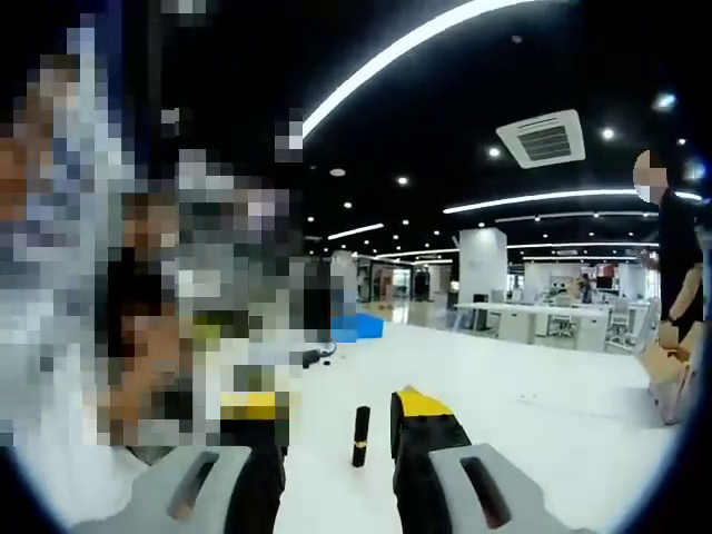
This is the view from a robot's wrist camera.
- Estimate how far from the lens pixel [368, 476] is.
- 9.1 inches
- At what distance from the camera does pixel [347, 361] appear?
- 29.2 inches
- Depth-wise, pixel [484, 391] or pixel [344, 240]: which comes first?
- Pixel [484, 391]
